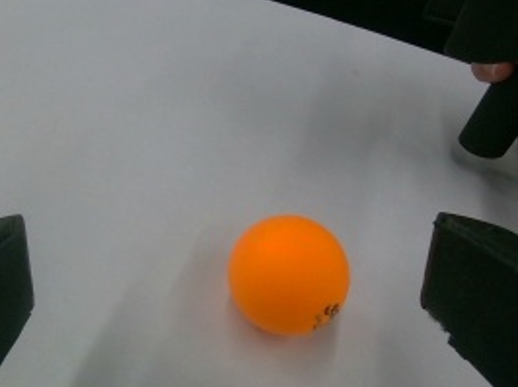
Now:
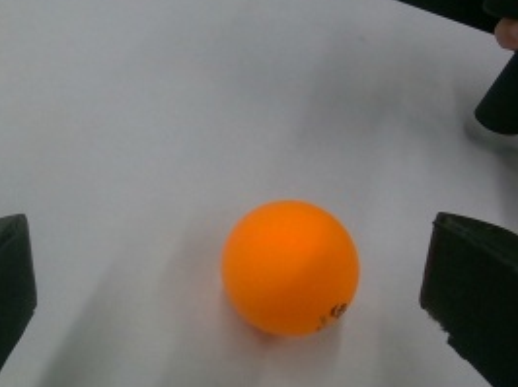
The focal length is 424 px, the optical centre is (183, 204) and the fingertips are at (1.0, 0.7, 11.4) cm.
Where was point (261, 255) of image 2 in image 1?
[263, 261]
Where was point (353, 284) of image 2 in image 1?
[345, 287]
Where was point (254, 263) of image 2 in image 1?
[256, 268]
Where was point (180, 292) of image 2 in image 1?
[190, 299]
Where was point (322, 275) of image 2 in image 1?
[317, 277]
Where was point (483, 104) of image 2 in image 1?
[466, 130]
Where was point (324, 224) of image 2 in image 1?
[319, 234]
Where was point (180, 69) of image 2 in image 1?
[188, 100]
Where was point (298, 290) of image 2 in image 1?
[296, 291]
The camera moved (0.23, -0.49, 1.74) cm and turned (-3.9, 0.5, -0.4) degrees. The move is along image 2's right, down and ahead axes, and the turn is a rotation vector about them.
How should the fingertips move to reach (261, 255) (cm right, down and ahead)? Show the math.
Same point in image 1: (263, 261)
Lens distortion: small
Corrected for the turn = (263, 261) rotated by (3.9, -0.5, 0.4) degrees = (258, 232)
Shift in y = 232 - 255 = -23 px
Pixels from centre = 232 - 204 = 28 px
Depth = (focal length * move down - pixels from centre * move ahead) / shift = (424 * (-0.49) - 28 * 1.74) / (-23) = (-207.76 - 48.72) / (-23) = -256.48 / (-23) = 11.2 cm
Right of the camera = (x - centre x) * depth / focal length = (261 - 183) * 11.2 / 424 = 2.1 cm
Down from the camera = (y - centre y) * depth / focal length = (255 - 204) * 11.2 / 424 = 1.3 cm
Offset = (right, down, depth) - fingertips = (2.1, 1.3, 11.2) - (1.0, 0.7, 11.4) = (1.1, 0.6, -0.2) cm
Between the fingers? yes
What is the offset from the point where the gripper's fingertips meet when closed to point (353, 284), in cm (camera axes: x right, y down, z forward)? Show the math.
Same point in image 1: (345, 287)
Lens distortion: small
Corrected for the turn = (345, 287) rotated by (3.9, -0.5, 0.4) degrees = (339, 258)
Shift in y = 258 - 284 = -26 px
Pixels from centre = 258 - 204 = 54 px
Depth = (focal length * move down - pixels from centre * move ahead) / shift = (424 * (-0.49) - 54 * 1.74) / (-26) = (-207.76 - 93.96) / (-26) = -301.72 / (-26) = 11.6 cm
Right of the camera = (x - centre x) * depth / focal length = (353 - 183) * 11.6 / 424 = 4.7 cm
Down from the camera = (y - centre y) * depth / focal length = (284 - 204) * 11.6 / 424 = 2.2 cm
Offset = (right, down, depth) - fingertips = (4.7, 2.2, 11.6) - (1.0, 0.7, 11.4) = (3.7, 1.5, 0.2) cm
Between the fingers? maybe
